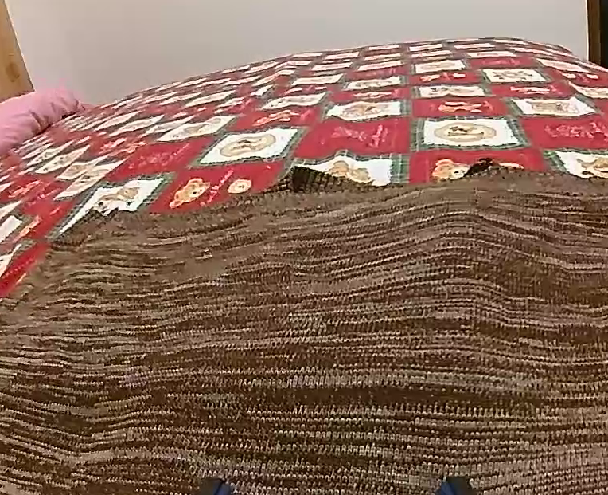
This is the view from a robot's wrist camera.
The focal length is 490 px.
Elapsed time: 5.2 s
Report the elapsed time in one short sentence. The elapsed time is 5.2 s.
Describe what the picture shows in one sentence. A brown, streaky knitted item lies in front of a red, white and green patchwork-patterned cover with teddy bear designs, with a pale wall behind.
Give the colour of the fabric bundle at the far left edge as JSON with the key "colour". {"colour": "pink"}
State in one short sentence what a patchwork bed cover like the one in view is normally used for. It is normally used to cover a bed and keep people warm.
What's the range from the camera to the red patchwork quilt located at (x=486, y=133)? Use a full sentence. The scene depth at the red patchwork quilt located at (x=486, y=133) is 37.1cm.
